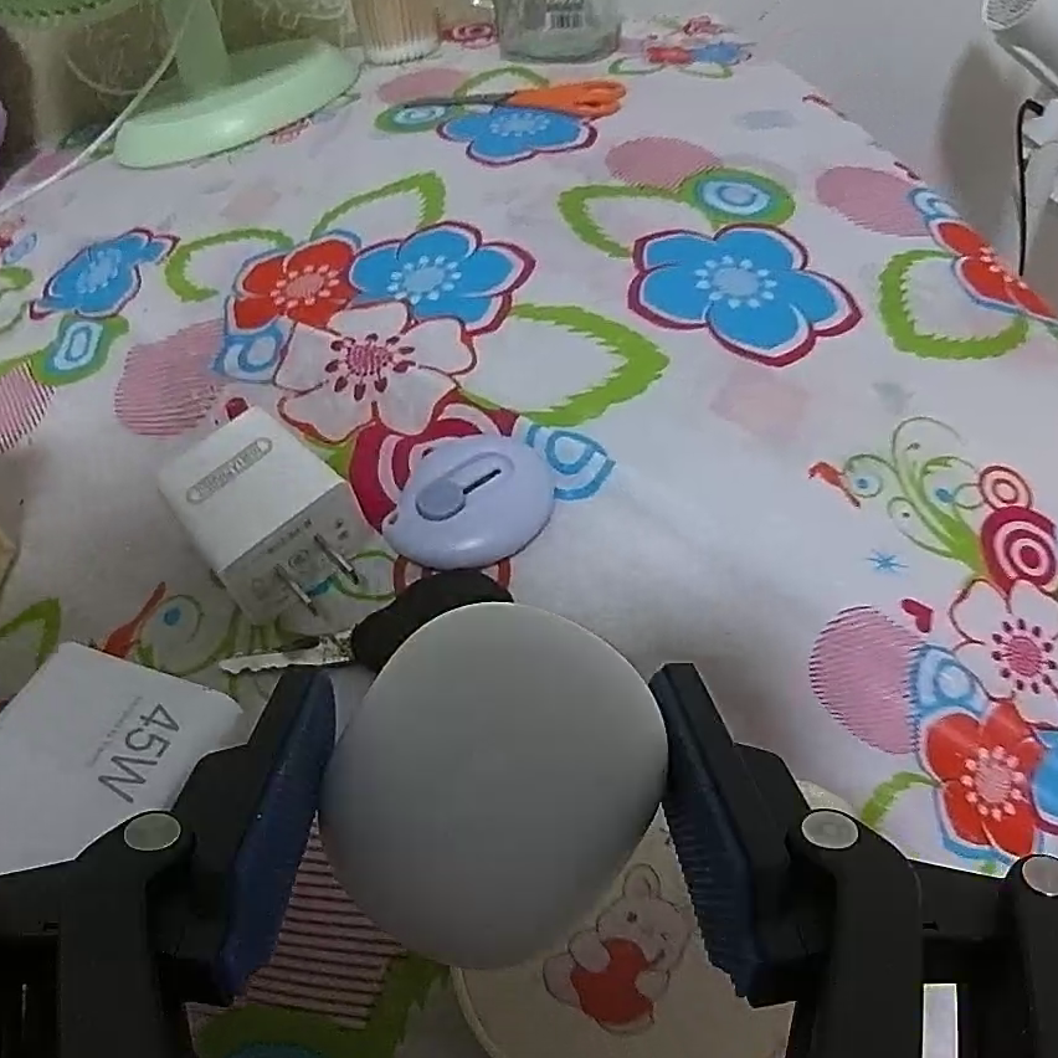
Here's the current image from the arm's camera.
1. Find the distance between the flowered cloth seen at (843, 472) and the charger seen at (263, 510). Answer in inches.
6.0 in
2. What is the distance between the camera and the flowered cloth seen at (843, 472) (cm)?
19.3 cm
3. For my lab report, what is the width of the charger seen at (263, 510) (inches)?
1.5 in
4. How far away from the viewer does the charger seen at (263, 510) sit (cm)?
18.0 cm
